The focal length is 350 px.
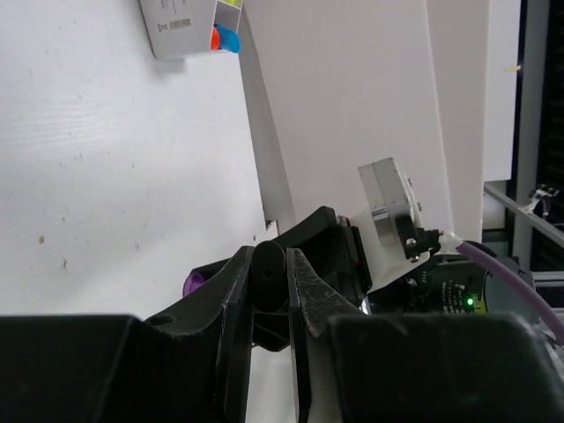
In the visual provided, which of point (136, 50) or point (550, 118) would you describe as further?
point (550, 118)

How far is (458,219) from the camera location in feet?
3.073

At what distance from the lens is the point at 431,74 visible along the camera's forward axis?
0.814 meters

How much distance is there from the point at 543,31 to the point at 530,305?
4198mm

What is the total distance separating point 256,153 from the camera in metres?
0.862

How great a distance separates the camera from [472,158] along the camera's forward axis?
88.3 centimetres

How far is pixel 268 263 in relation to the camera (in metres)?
0.118

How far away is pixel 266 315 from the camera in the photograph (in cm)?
25.3

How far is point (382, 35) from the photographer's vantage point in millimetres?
771

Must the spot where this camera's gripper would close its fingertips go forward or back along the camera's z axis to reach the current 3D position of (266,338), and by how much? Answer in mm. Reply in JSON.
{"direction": "forward", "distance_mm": 116}

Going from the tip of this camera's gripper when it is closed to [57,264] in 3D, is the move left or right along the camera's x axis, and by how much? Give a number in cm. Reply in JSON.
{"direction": "left", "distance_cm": 16.5}

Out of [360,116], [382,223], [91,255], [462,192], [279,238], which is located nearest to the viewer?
[382,223]

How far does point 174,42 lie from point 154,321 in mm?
404

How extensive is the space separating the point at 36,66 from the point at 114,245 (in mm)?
154

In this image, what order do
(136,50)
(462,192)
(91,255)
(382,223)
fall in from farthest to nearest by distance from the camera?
(462,192) > (136,50) > (91,255) > (382,223)

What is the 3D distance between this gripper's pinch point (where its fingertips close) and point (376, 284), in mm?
104

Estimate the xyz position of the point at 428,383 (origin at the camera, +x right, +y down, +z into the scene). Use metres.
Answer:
(0.013, 0.015, 0.031)

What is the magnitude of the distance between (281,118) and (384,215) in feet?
2.254

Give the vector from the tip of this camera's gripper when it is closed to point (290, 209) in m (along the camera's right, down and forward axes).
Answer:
(0.021, -0.035, 0.762)

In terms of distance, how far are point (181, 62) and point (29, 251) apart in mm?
335

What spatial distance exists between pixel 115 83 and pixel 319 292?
13.22 inches

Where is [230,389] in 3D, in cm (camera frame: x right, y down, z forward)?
(-1.1, 3.6, 7.0)

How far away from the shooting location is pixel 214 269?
26.4cm

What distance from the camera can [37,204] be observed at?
0.244 metres

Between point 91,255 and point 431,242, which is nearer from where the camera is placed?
point 431,242

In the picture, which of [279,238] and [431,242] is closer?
[431,242]

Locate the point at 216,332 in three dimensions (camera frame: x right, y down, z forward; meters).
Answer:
(-0.013, 0.021, 0.063)
